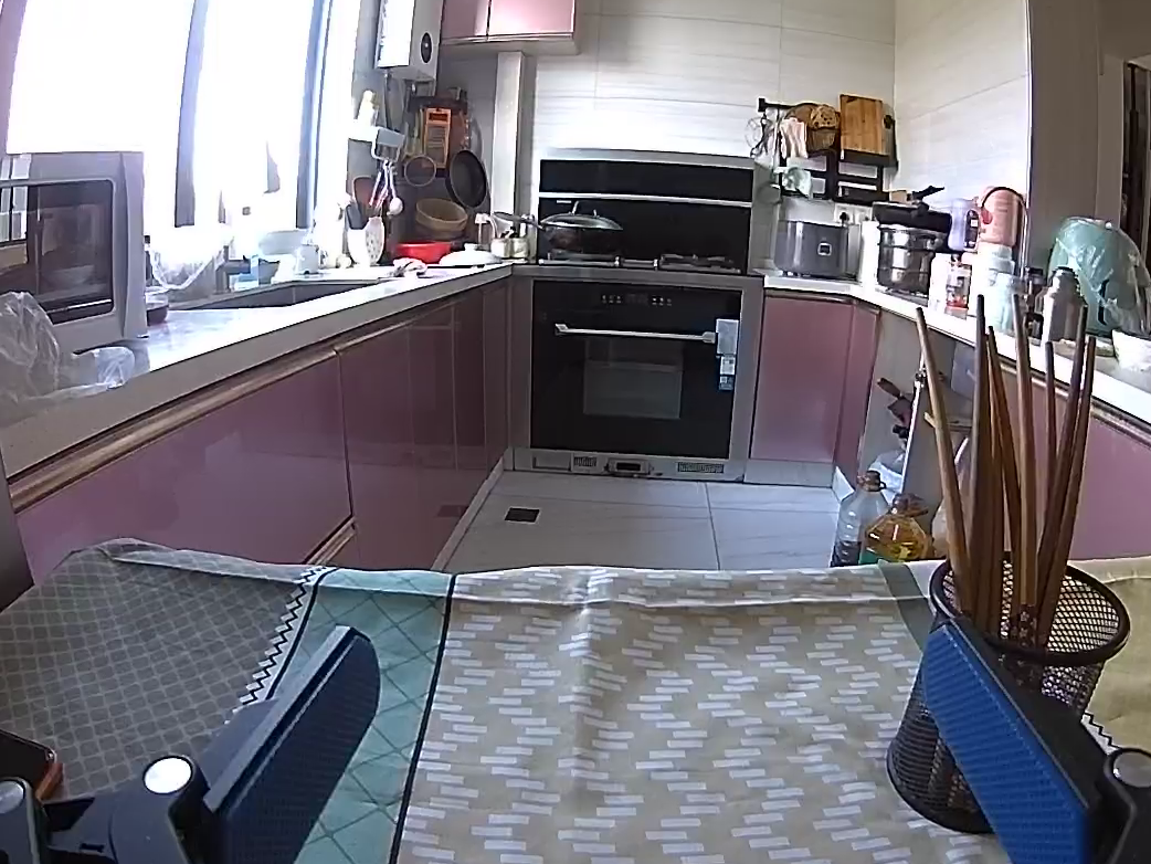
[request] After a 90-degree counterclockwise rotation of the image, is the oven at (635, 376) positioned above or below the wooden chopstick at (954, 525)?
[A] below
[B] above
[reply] A
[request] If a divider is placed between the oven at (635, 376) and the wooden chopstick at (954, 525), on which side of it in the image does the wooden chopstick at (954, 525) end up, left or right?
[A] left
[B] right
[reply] B
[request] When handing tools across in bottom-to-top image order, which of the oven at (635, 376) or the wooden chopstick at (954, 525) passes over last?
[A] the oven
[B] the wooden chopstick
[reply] A
